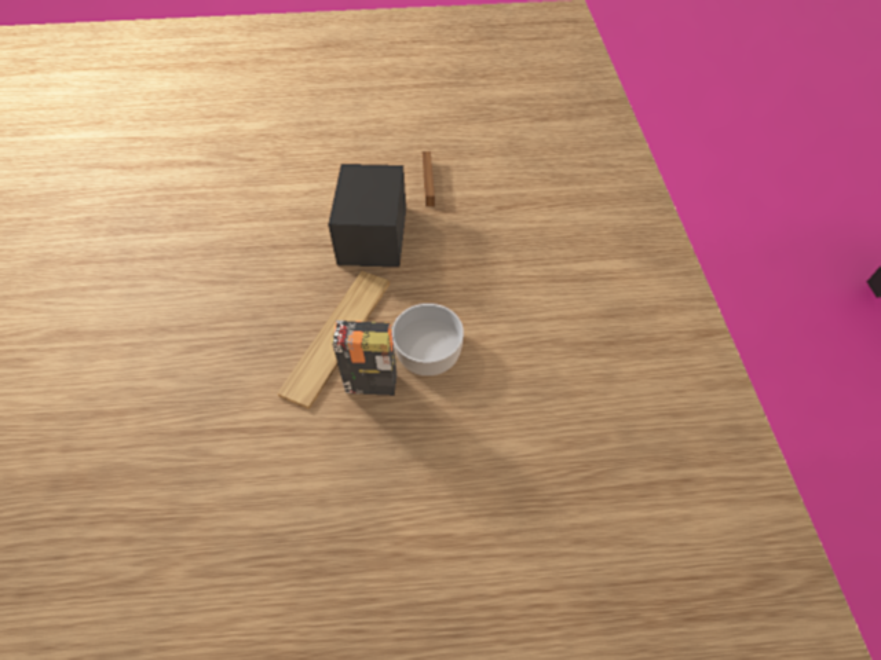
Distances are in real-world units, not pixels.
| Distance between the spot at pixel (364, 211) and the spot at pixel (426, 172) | 4 inches |
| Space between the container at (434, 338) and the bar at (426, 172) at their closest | 5 inches |
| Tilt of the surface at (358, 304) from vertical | 90 deg |
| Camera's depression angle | 55 deg |
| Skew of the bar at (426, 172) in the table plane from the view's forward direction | 3 deg |
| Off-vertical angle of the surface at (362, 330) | 90 deg |
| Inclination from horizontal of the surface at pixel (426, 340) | 0 deg |
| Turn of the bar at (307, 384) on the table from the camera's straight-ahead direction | 25 deg |
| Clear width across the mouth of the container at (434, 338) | 2 inches |
